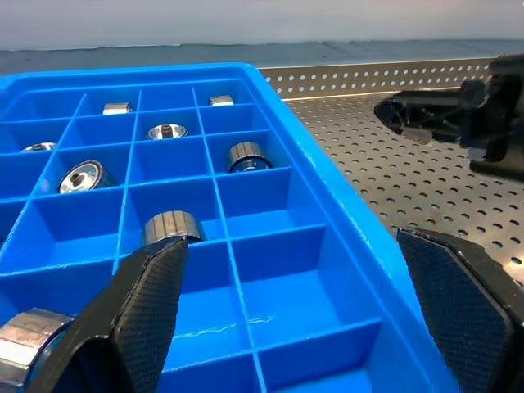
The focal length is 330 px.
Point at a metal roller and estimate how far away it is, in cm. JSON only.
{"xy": [177, 223], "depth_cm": 17.0}
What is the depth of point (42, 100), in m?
0.30
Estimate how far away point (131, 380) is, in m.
0.07
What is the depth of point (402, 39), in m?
0.67
